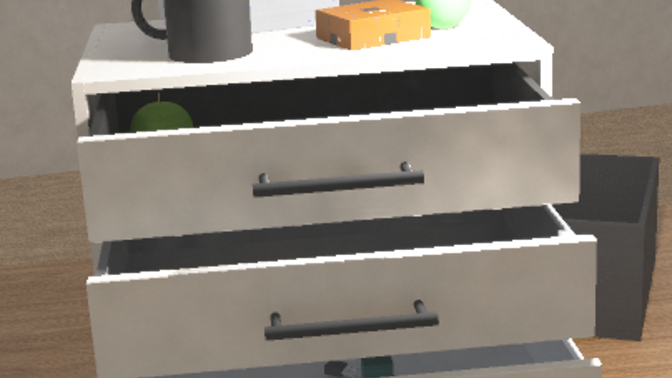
[INFO] farther item, point (217,109) vs point (454,297): point (217,109)
[INFO] the mug at pixel (202,14) camera distance: 1.128 m
[INFO] point (631,258) distance from lens: 1.661 m
[INFO] point (493,305) distance from viewpoint: 0.999 m
